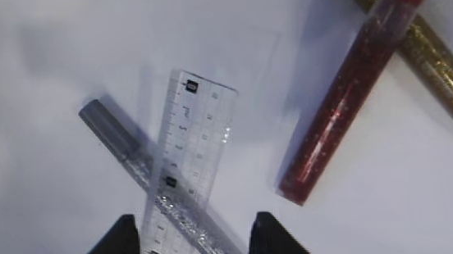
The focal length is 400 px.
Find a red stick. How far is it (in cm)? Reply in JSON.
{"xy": [358, 90], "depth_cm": 15.7}
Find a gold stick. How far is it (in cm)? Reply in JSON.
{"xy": [423, 45], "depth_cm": 15.2}
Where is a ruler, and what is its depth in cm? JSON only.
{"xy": [185, 172], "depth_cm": 21.0}
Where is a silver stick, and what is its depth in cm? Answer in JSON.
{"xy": [136, 156], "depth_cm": 20.4}
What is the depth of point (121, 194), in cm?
22.6
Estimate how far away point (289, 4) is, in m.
0.170
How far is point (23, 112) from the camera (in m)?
0.225
